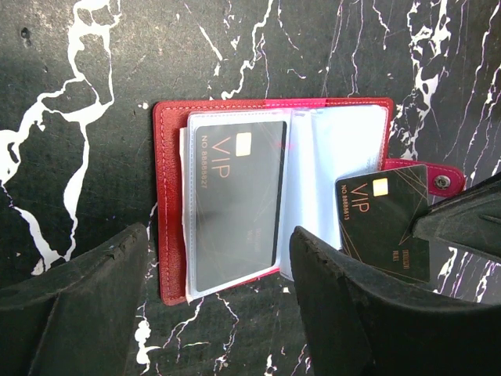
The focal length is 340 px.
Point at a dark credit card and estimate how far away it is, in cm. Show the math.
Location: (381, 197)
Opposite edges: (340, 226), (413, 224)
Size in pixels = √((413 - 340)² + (226 - 224)²) = 73 px
True size ≈ 4.5 cm
Distance from the camera = focal length · true size / size in pixels = 340 · 4.5 / 73 = 21.0 cm
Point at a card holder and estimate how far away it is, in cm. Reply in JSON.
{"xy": [171, 113], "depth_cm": 14.7}
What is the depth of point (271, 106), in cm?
17.1
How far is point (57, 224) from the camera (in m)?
0.142
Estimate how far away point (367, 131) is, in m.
0.205
